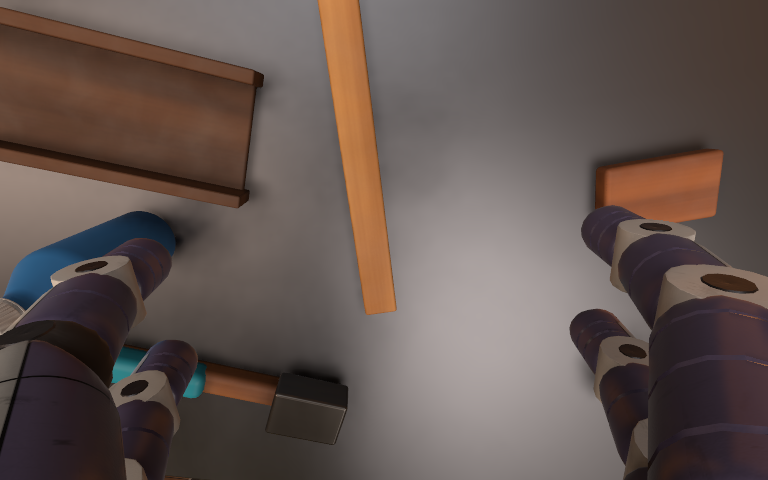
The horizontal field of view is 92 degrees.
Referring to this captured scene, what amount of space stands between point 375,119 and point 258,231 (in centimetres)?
16.3

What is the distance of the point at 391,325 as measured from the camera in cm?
42.8

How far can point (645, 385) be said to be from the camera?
14.8 cm

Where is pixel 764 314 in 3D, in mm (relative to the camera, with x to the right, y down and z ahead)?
(87, 17, 86)

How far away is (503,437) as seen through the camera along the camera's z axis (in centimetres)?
49.1

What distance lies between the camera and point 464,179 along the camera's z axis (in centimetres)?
38.1

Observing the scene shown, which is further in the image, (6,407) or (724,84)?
(724,84)

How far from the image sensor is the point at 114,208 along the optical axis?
36.8 centimetres

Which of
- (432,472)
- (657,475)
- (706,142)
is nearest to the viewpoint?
(657,475)

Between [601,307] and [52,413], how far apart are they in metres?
0.489

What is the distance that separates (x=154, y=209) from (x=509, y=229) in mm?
364

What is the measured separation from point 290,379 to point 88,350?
33.9cm

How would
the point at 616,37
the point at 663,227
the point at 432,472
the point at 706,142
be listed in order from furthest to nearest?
the point at 432,472
the point at 706,142
the point at 616,37
the point at 663,227

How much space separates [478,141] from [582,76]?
11.4 centimetres

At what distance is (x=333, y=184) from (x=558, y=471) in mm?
496

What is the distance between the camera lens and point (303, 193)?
1.231ft

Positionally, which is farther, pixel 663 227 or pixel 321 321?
pixel 321 321

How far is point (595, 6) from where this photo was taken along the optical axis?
0.340 meters

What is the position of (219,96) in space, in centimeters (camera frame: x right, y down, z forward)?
(-14.8, -12.9, 33.6)

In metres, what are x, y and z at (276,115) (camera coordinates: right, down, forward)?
(-0.101, -0.117, 0.351)

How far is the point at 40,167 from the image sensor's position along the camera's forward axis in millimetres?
319

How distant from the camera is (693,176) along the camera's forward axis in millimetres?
373

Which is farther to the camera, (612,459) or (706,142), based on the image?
(612,459)
